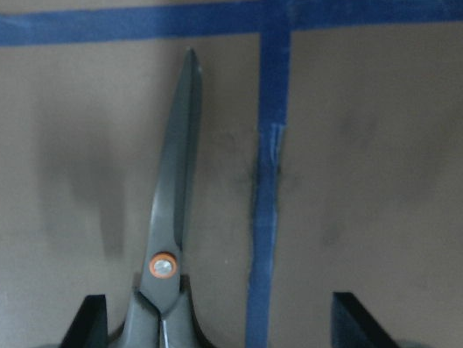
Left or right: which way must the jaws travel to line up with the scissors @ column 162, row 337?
left
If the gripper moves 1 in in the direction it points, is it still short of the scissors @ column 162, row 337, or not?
no
